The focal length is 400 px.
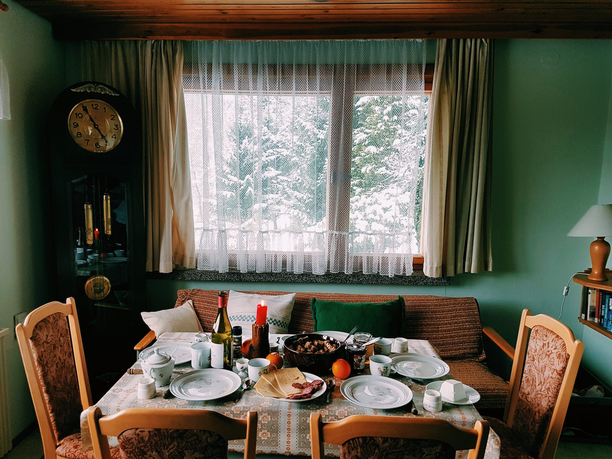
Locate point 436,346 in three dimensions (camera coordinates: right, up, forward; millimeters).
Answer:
(855, -765, 2600)

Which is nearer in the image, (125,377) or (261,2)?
(125,377)

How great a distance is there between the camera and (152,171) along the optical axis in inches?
110

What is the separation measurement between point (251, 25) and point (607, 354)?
10.5 ft

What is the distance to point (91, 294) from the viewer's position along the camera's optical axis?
2.55 metres

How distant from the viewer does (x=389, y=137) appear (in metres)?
2.69

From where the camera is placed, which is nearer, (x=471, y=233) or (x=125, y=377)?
(x=125, y=377)

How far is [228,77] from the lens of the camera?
2.75 m

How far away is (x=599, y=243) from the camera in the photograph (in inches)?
92.9

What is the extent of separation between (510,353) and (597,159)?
159 cm

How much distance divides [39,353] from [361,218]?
197cm

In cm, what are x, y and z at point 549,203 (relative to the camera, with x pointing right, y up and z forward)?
(172, 18, 281)

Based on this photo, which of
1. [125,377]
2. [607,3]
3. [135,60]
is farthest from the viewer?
[135,60]

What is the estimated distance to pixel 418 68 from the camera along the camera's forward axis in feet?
8.77

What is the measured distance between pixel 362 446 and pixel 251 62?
2.50 meters

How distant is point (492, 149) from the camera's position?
278 cm

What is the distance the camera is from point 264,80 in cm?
274

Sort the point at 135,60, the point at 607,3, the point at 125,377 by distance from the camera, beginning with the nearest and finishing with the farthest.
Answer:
the point at 125,377
the point at 607,3
the point at 135,60

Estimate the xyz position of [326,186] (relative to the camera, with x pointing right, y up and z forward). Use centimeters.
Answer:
(14, 30, 278)

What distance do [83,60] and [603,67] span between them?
3.60 meters

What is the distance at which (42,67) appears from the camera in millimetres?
2598

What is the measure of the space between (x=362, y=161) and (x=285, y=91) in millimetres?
719

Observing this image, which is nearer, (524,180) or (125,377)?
(125,377)
